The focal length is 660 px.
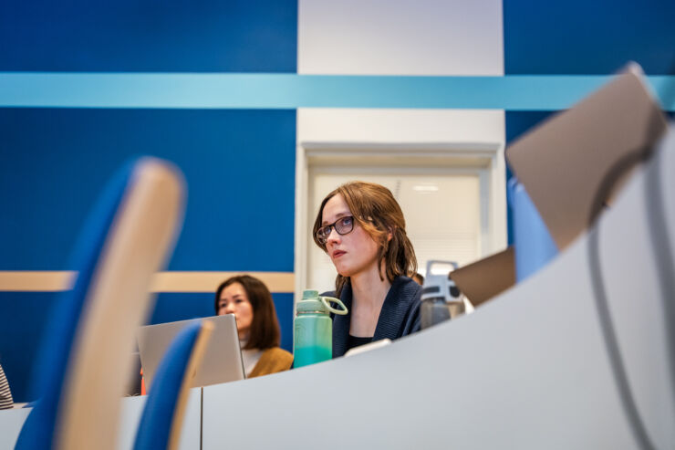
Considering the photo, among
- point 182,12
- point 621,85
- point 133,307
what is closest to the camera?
point 133,307

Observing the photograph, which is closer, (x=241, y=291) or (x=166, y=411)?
(x=166, y=411)

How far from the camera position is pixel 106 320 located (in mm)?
396

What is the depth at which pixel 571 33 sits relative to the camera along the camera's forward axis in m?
3.58

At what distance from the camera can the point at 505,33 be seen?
3.58 metres

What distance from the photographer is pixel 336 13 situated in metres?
3.60

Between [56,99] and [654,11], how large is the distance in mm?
3275

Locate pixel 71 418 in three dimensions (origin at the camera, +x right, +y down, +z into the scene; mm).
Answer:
(-160, 116, 395)

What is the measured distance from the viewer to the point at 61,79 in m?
3.53

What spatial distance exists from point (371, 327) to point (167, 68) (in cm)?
226

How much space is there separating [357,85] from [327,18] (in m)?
0.41

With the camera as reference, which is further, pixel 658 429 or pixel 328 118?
pixel 328 118

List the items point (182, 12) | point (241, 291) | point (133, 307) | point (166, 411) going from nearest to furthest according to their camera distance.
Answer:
point (133, 307) → point (166, 411) → point (241, 291) → point (182, 12)

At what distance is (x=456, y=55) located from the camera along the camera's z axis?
3568 mm

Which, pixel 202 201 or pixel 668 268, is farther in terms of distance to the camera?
pixel 202 201

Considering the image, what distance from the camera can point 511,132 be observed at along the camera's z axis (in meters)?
3.48

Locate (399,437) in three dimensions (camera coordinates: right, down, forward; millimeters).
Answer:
(75, 260, 805)

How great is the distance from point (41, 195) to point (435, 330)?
316 centimetres

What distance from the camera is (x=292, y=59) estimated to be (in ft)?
11.7

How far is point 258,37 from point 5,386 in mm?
2204

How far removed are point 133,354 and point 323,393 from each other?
1.50ft

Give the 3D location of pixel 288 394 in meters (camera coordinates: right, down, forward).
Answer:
(-0.07, 0.23, 0.89)

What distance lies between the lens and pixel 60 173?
11.4 ft
